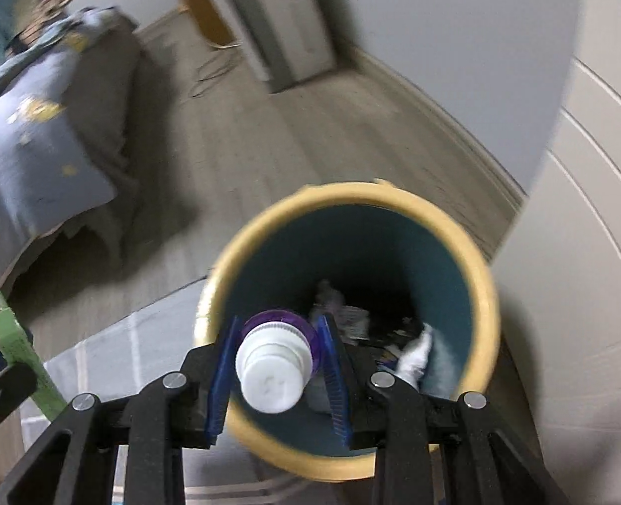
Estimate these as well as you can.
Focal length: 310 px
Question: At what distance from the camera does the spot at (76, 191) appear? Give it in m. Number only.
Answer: 0.526

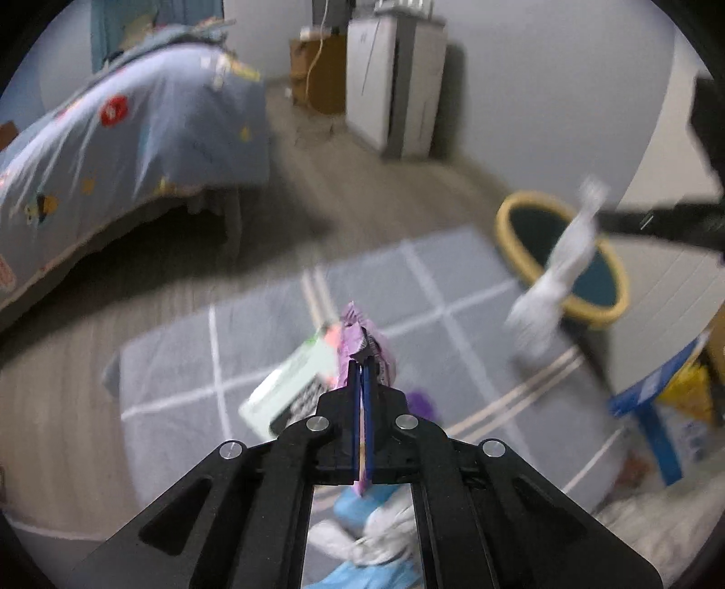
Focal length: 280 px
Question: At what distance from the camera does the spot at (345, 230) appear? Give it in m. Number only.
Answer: 0.712

